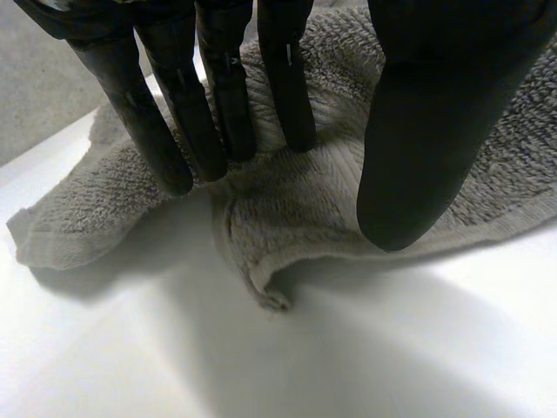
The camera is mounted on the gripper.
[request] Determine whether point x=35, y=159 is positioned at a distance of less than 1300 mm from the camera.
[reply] Yes.
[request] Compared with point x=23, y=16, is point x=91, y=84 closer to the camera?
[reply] No.
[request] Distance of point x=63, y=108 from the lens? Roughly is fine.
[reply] 584 mm.
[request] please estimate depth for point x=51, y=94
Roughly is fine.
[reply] Estimated at 568 mm.
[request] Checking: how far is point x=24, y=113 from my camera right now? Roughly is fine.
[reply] The camera is 552 mm from point x=24, y=113.
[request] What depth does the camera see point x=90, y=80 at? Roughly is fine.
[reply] Close to 598 mm.
